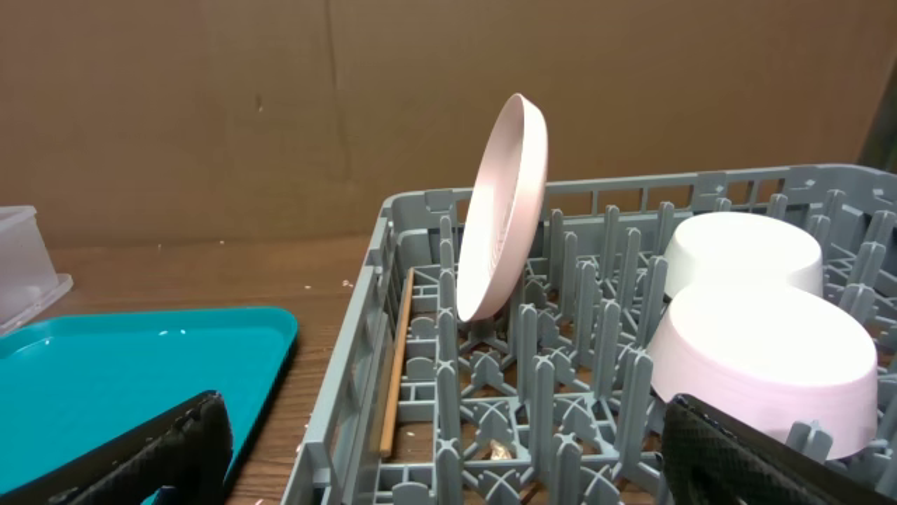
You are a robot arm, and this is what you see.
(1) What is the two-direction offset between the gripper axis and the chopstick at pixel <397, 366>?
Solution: Move 3.8 cm left and 15.7 cm down.
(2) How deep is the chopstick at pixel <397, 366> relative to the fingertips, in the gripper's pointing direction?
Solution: Estimated 21.1 cm.
